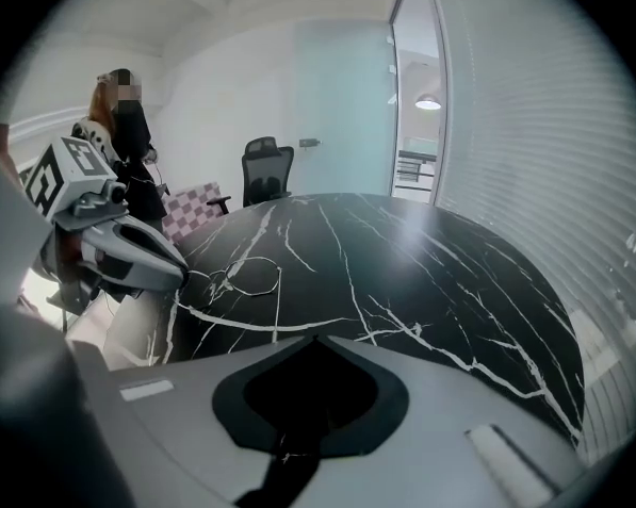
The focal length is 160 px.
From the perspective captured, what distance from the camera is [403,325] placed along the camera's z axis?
13.1 centimetres

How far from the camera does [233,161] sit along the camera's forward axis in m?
1.583

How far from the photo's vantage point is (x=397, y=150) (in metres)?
1.347

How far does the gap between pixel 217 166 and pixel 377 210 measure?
205.6 cm

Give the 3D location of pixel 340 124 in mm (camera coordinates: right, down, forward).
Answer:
(210, -1240, 1285)

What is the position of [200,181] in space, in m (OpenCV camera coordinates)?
(-1.531, -0.955, 1.733)

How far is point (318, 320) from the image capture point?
14.4 cm

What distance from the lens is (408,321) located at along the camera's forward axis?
13.4 cm

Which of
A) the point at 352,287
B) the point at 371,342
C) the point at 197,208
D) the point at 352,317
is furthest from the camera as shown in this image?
the point at 197,208

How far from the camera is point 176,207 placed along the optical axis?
89.6cm

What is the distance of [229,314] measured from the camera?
14.9 cm

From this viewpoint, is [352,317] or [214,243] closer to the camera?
[352,317]

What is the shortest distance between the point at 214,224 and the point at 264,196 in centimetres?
113.6

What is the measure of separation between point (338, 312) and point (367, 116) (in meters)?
1.787

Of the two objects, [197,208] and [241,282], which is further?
[197,208]

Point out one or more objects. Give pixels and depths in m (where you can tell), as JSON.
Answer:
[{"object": "table", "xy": [426, 265], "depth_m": 0.202}, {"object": "office chair", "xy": [268, 166], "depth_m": 1.335}, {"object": "person", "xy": [133, 159]}, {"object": "wire-rimmed glasses", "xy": [250, 276]}]

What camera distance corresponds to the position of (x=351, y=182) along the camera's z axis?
157.0cm

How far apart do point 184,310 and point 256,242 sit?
0.165m
